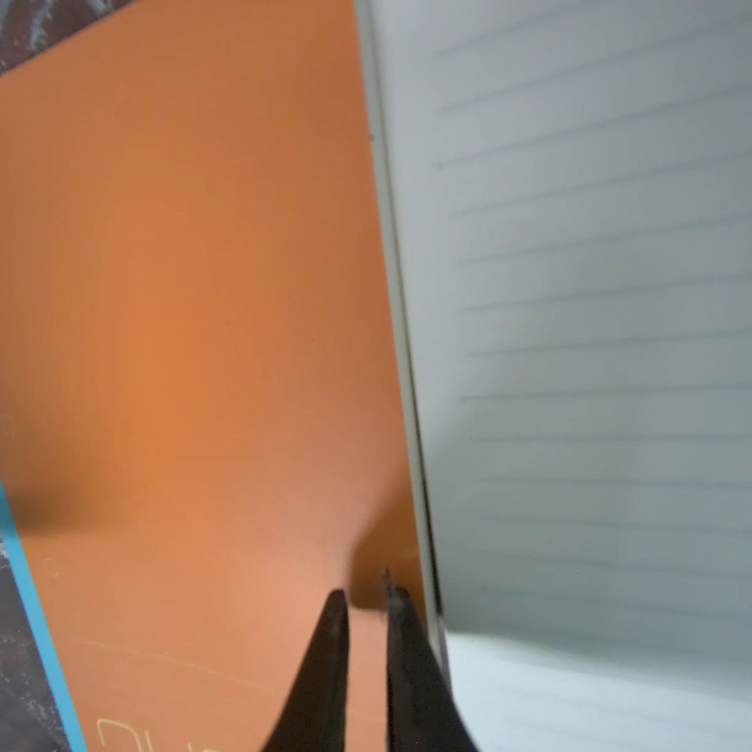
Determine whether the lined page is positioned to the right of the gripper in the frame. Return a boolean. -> true
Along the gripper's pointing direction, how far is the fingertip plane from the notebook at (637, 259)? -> 0.5 cm
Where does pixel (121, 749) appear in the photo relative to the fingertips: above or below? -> below
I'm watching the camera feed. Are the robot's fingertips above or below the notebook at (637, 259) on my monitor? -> below
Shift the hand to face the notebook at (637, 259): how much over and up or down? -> 4.3 cm right, 7.3 cm up
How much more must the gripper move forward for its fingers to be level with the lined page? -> 0.6 cm
